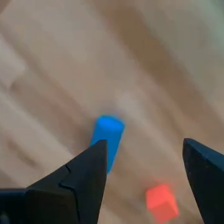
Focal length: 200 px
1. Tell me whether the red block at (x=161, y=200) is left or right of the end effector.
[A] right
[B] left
[A]
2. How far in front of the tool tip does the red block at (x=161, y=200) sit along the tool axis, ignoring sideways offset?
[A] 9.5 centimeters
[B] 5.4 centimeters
[A]
